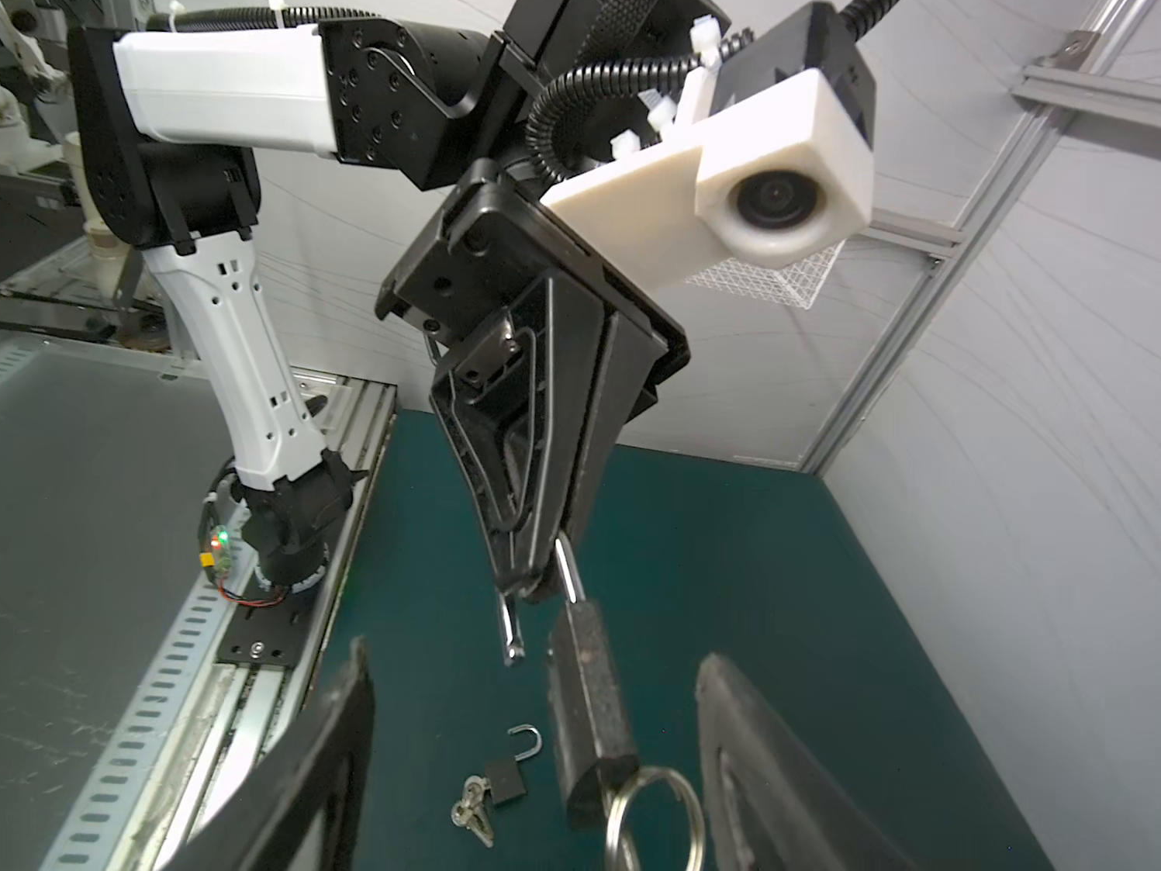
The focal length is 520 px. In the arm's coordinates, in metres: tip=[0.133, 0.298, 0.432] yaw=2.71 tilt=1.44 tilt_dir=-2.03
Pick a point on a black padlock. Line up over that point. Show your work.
Black padlock: at (585, 706)
Going straight down, the gripper lands: below the image
Error right in the image ≈ 0.011 m
Error up in the image ≈ 0.000 m
Image right, in the arm's axes = (cos(yaw), sin(yaw)) = (cos(2.71), sin(2.71)) = (-0.908, 0.418)
Image up, in the arm's axes = (-sin(yaw), cos(yaw)) = (-0.418, -0.908)
Move = error right · image right + error up · image up = 0.011 · (-0.908, 0.418) + 0.000 · (-0.418, -0.908) = (-0.010, 0.005) m
Goal = tip + move = (0.133, 0.298) + (-0.010, 0.005) = (0.123, 0.303) m
Length of the move = √((-0.010)² + 0.005²) = 0.011 m
Lined up to begin with (within 0.02 m)? 0.011 < 0.02, so yes
